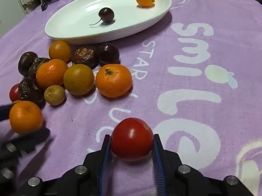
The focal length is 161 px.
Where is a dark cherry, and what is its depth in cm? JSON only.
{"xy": [106, 15], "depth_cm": 26.2}
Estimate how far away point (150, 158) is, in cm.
12.7
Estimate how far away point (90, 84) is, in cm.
17.4
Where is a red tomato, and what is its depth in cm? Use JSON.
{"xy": [131, 138], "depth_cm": 10.2}
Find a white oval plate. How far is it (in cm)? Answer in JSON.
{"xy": [72, 28], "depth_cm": 29.2}
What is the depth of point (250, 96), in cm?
14.6
